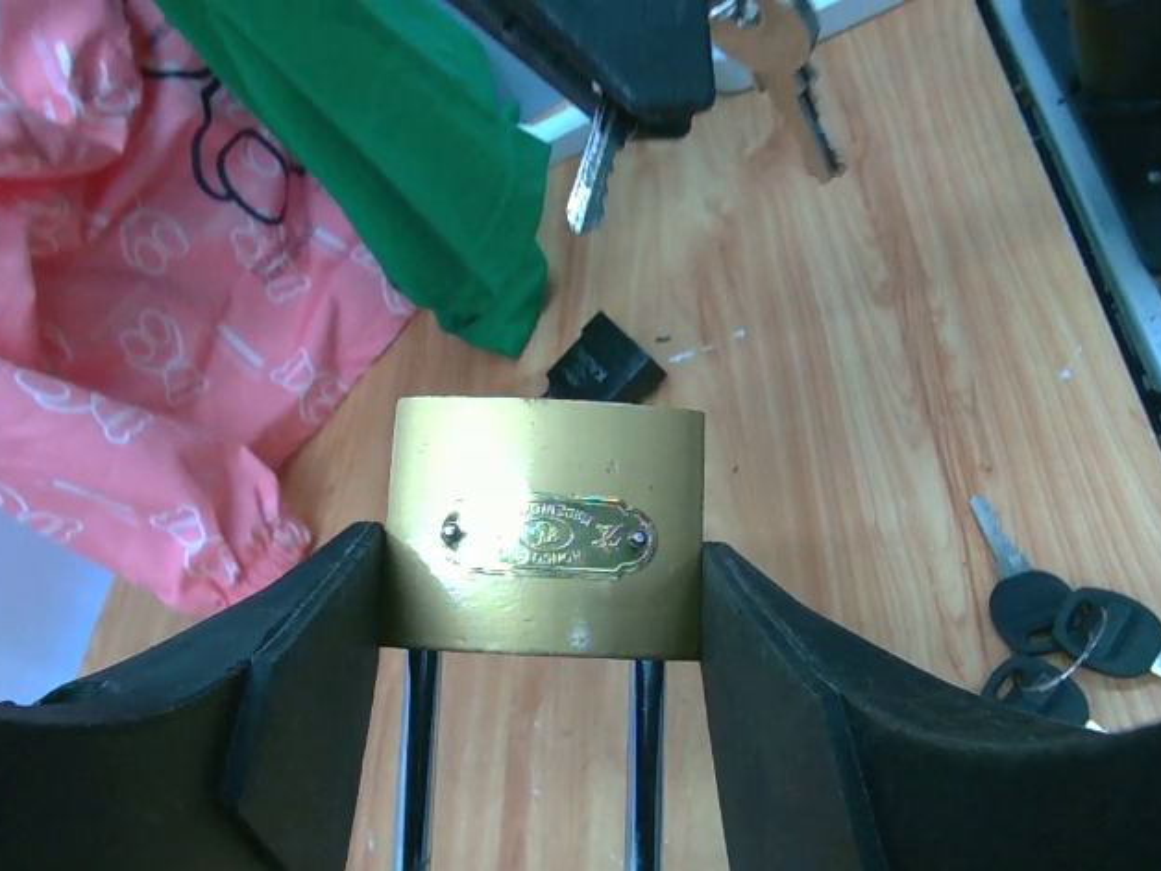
Is the brass lock too wide to go between the gripper's fingers at their full opening of 90 mm? Answer: no
Which side of the image would the key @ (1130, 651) move toward on its way to the brass lock, the left or the right? Answer: left
Answer down or up: on screen, which way is the brass lock from the key? Answer: up
Against the key, is the brass lock farther from or nearer to the camera? Reply farther or closer. Answer: closer
